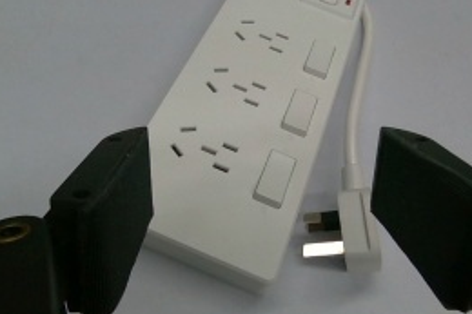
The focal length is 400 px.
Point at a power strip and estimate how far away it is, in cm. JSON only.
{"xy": [242, 115], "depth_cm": 20.9}
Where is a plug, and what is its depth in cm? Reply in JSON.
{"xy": [351, 220], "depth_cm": 18.1}
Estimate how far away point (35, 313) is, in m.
0.05
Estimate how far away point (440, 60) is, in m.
0.29
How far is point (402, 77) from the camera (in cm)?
27.7
